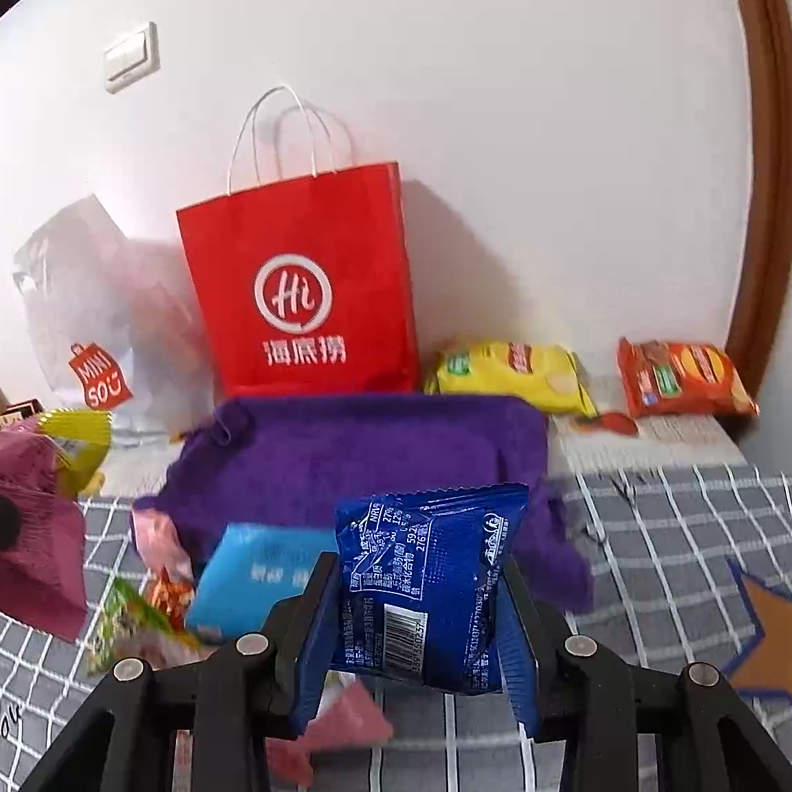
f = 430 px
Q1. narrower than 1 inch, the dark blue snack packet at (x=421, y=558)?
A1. No.

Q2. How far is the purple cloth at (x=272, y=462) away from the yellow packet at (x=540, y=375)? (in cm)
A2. 30.6 centimetres.

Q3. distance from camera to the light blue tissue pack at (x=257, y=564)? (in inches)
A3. 9.6 inches.

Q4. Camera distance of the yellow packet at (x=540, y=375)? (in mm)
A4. 457 millimetres.

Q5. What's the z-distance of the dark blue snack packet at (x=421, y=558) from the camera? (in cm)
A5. 10.4 centimetres.

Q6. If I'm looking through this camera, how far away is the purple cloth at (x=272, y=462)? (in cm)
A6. 42.3 centimetres.

